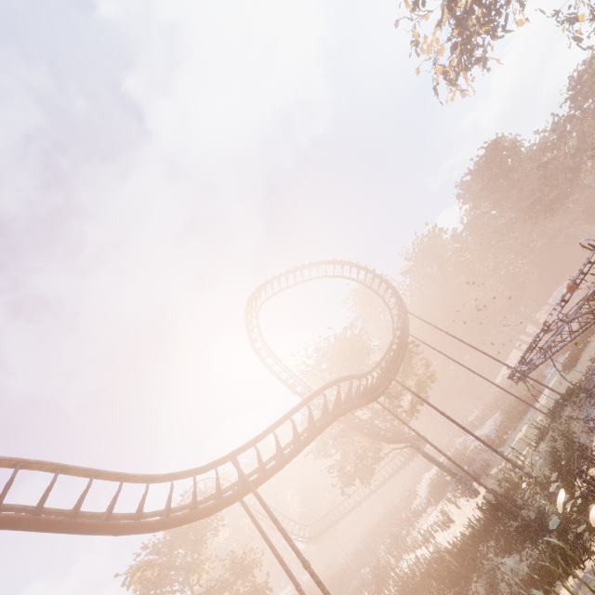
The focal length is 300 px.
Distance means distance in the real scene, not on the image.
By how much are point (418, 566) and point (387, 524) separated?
2418cm

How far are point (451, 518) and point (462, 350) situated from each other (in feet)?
145

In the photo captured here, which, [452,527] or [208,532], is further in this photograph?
[208,532]

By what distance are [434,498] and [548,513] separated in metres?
21.2

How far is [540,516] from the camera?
13984 millimetres

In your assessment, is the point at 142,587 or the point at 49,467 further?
the point at 142,587

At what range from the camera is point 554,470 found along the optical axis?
1599cm

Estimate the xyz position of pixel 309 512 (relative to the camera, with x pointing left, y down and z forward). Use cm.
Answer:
(-205, 3803, 5256)

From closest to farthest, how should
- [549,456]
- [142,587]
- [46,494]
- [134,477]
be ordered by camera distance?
[46,494], [134,477], [549,456], [142,587]

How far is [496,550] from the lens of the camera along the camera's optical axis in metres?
14.1

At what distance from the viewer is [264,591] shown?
76.2 feet

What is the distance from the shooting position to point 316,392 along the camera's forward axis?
43.5ft

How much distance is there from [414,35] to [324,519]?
66555 mm

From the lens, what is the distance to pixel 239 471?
34.2 feet

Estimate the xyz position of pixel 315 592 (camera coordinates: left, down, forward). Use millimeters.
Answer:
(-2418, 39377, 39688)

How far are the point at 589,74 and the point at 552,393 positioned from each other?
61771mm

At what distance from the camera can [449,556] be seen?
1961cm

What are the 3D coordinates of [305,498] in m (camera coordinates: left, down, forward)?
(-1.42, 36.22, 53.53)

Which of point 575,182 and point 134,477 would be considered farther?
point 575,182

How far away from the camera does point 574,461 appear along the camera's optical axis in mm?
15344

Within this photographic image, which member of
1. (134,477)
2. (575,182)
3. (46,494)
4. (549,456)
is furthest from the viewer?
(575,182)

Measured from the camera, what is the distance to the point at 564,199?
172 feet

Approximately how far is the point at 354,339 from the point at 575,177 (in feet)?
154
